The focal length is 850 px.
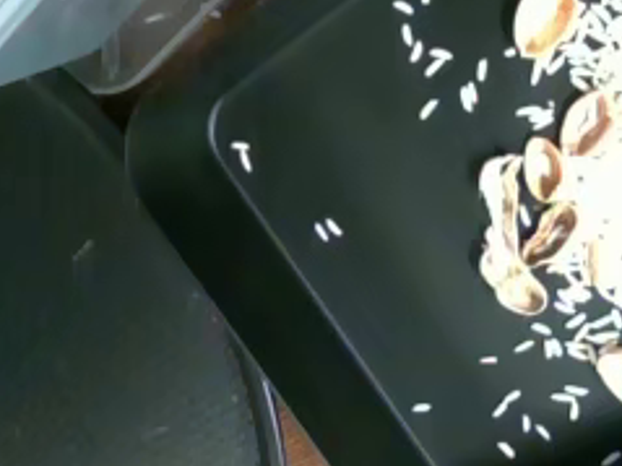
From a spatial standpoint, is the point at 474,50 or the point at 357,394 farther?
the point at 357,394

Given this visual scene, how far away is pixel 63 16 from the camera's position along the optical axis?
0.716ft

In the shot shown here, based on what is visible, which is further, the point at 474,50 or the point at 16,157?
the point at 16,157

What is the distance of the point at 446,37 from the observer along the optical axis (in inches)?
9.72

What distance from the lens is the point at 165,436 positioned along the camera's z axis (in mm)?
316

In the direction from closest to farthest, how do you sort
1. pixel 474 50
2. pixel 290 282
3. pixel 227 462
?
pixel 474 50
pixel 290 282
pixel 227 462

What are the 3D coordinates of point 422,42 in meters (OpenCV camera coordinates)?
(0.032, -0.055, 0.249)

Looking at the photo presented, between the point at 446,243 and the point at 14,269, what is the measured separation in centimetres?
16.2

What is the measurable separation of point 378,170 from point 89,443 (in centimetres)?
16.3

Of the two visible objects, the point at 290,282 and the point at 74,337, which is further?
the point at 74,337

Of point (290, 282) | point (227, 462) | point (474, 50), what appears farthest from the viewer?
point (227, 462)

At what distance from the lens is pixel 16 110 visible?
0.958ft

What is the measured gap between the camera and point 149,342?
306 mm

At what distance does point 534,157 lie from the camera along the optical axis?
250mm

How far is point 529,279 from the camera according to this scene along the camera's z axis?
0.260 meters

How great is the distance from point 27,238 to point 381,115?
0.461 ft

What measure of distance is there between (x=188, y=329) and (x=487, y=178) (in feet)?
0.384

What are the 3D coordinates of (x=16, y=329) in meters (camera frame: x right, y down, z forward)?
(-0.115, 0.038, 0.322)

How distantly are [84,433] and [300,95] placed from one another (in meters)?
0.163

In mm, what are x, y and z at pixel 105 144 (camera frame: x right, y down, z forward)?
(-70, -30, 284)

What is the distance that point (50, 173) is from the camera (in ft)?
0.972

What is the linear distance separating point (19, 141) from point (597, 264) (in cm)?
19.7

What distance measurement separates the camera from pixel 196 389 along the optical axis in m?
0.306
